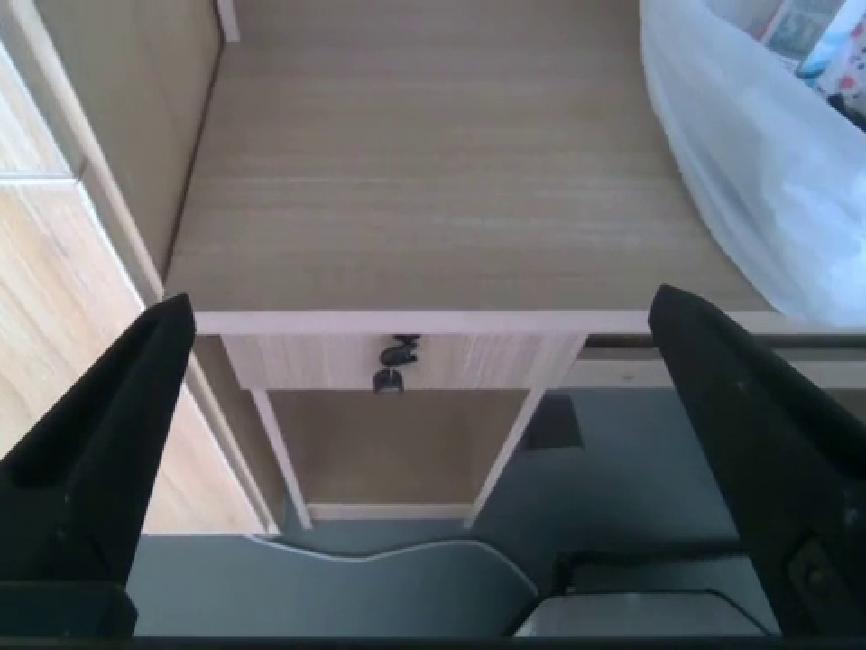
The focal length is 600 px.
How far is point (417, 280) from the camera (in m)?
0.424
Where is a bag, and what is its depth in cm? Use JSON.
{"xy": [819, 206], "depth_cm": 34.8}
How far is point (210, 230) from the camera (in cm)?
44.9
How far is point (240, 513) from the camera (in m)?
0.886
